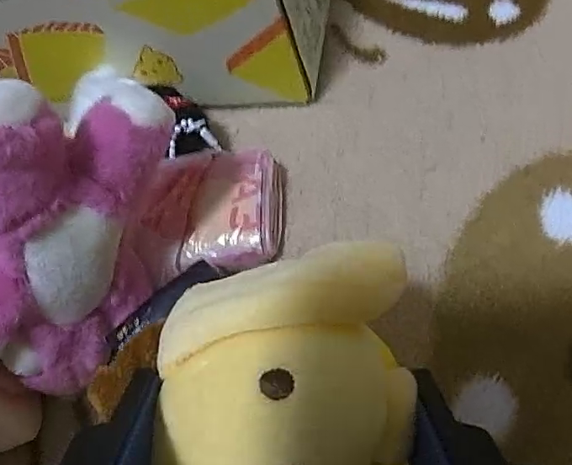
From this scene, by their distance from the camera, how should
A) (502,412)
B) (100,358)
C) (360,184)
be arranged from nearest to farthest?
(502,412) < (100,358) < (360,184)

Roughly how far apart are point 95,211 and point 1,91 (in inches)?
1.81

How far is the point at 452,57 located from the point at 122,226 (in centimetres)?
15.8

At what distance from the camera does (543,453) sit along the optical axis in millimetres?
135

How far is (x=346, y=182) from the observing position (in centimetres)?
19.8

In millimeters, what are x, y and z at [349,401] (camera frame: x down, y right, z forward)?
(32, 12, 95)

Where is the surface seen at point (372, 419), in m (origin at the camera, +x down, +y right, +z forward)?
(0.036, 0.017, 0.096)

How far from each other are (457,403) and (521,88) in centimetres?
13.3

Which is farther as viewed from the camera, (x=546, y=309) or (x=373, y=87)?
(x=373, y=87)

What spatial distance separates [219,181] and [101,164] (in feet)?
0.186

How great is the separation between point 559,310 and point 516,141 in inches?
2.75

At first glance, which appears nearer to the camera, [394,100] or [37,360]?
[37,360]

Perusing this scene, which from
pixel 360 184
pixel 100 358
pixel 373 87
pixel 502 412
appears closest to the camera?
pixel 502 412

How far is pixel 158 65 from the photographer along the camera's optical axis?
8.19 inches

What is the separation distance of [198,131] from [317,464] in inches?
5.63

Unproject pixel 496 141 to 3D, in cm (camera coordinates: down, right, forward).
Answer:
(-3.6, 8.3, 19.0)

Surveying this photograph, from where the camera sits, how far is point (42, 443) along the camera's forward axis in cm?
17.7

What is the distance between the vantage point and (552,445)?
5.31 inches

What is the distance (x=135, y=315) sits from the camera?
0.169 metres

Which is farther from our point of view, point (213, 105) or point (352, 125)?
point (213, 105)

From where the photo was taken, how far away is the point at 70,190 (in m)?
0.139

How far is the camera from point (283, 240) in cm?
19.2

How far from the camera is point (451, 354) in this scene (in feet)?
0.518
